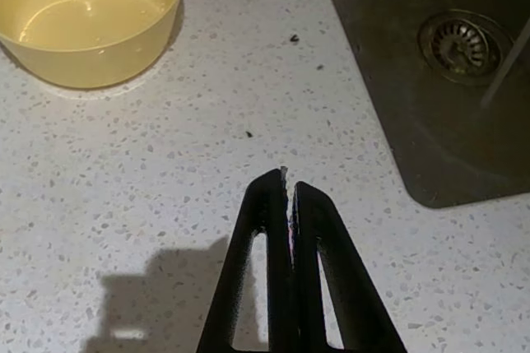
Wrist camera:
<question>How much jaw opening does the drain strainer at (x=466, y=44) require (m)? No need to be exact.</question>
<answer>approximately 0.10 m</answer>
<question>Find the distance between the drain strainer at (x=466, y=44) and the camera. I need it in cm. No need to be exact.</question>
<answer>approximately 64 cm</answer>
